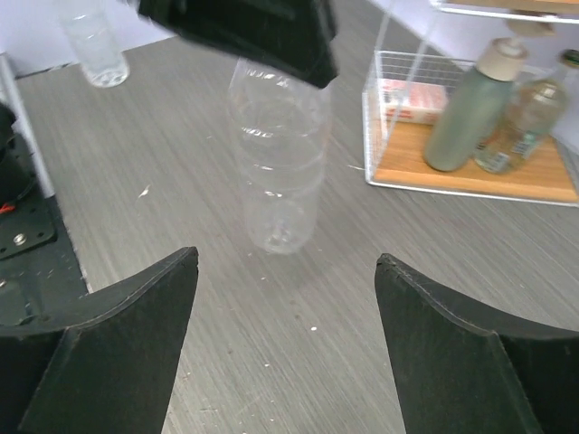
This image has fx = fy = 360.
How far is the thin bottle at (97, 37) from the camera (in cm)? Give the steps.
Actual span ~ 6.1 cm
Edges: (72, 48), (112, 31)
Span in pixels = sqrt((112 - 72)**2 + (48 - 31)**2) = 43 px
Depth = focal length * actual span / span in pixels = 360 * 6.1 / 43 = 51.1 cm
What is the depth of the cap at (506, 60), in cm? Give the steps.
Actual span ~ 4.1 cm
Edges: (486, 49), (521, 68)
Span in pixels = sqrt((521 - 486)**2 + (68 - 49)**2) = 40 px
Depth = focal length * actual span / span in pixels = 360 * 4.1 / 40 = 36.9 cm
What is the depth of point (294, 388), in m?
0.35
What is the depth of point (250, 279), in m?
0.41
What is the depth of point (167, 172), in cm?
48.4
